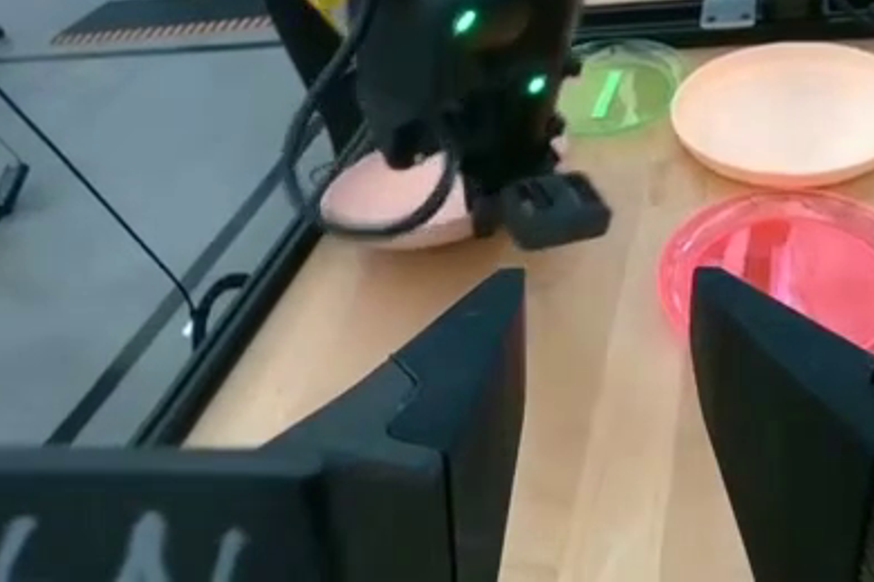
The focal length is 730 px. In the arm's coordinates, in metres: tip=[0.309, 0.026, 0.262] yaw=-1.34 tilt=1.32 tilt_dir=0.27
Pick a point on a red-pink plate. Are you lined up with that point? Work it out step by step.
Red-pink plate: pixel (796, 263)
Spot straight below the gripper: below the picture
Gap right in the picture ≈ 0.107 m
Gap up in the picture ≈ 0.272 m
Picture right, in the arm's axes = (cos(yaw), sin(yaw)) = (cos(-1.34), sin(-1.34)) = (0.229, -0.973)
Picture up, in the arm's axes = (-sin(yaw), cos(yaw)) = (0.973, 0.229)
Move = gap right × picture right + gap up × picture up = 0.107 × (0.229, -0.973) + 0.272 × (0.973, 0.229) = (0.289, -0.042) m
New position = tip + move = (0.309, 0.026) + (0.289, -0.042) = (0.598, -0.016) m
Length of the move = √(0.289² + (-0.042)²) = 0.292 m
Lined up (within 0.02 m)? 0.292 ≥ 0.02, so no
